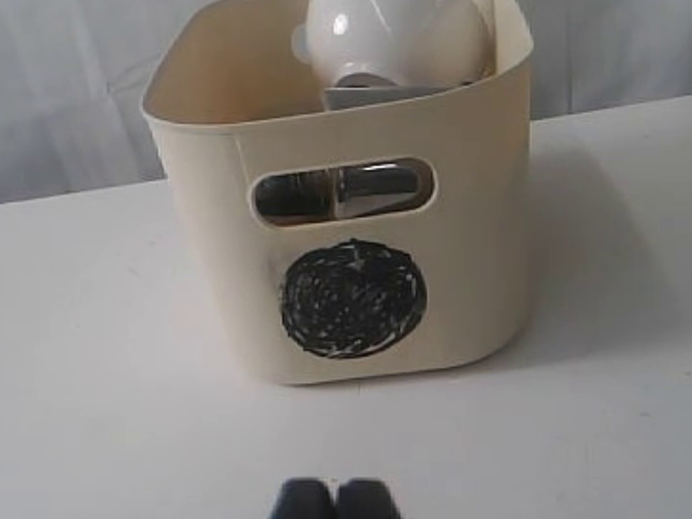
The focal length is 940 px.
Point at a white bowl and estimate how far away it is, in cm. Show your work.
Position in the image: (389, 23)
Edges: (305, 22), (485, 22)
Size in pixels = 485 - 305 = 180 px
True size ≈ 10.3 cm
Depth = focal length × true size / size in pixels = 940 × 10.3 / 180 = 53.8 cm
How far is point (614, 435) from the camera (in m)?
0.395
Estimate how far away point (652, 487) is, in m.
0.365
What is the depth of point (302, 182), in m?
0.411
